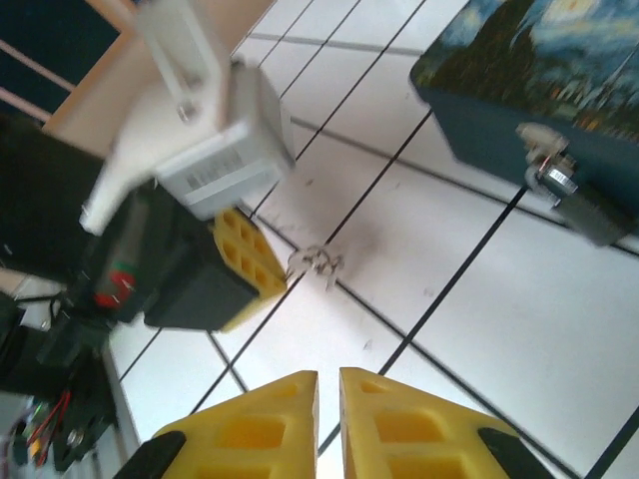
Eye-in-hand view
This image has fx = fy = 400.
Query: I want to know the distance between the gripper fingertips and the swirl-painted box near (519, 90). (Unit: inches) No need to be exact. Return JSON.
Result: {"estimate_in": 6}
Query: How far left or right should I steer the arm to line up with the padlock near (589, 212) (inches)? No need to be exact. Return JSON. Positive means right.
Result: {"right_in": 5}
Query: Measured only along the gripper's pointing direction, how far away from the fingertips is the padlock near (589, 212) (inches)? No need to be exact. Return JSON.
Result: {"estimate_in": 4}
